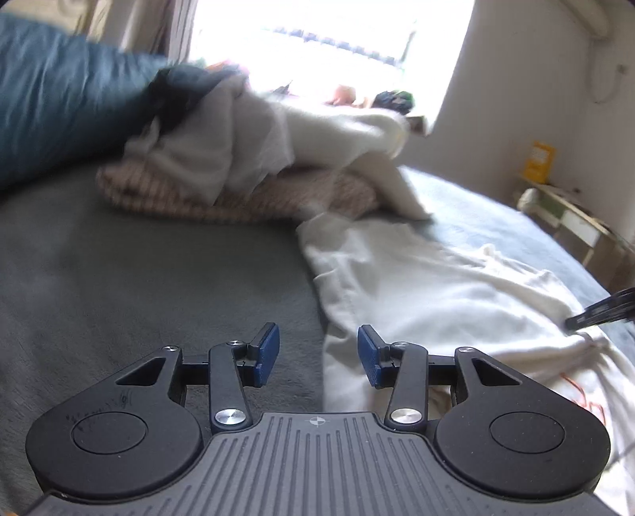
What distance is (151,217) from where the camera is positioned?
0.275 metres

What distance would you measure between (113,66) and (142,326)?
51.7cm

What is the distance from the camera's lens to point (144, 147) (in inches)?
11.55

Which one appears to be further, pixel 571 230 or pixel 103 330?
pixel 571 230

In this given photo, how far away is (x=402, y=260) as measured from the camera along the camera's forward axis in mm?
316

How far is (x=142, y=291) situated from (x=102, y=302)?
3.3 cm

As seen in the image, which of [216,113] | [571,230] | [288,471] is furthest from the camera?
[571,230]

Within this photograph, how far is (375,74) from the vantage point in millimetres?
1950

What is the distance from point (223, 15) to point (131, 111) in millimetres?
2090

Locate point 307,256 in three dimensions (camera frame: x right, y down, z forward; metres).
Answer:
(-0.010, -0.004, 0.264)

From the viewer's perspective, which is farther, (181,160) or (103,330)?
(181,160)

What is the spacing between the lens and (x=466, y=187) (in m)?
1.647

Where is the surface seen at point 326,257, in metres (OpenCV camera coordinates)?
(0.007, -0.004, 0.264)

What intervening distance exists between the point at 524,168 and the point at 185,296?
2.057m

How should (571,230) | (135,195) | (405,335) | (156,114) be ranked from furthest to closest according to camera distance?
1. (571,230)
2. (156,114)
3. (135,195)
4. (405,335)

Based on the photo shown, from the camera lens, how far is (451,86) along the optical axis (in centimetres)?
136.5

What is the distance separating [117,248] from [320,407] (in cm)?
21.0

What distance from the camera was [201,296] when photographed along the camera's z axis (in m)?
0.207

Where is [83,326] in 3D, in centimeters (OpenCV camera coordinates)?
(-15.4, 4.3, 14.6)

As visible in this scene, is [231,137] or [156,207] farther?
[231,137]

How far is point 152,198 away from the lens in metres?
0.271

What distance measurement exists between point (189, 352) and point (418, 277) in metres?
0.231

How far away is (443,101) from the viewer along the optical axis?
1414mm
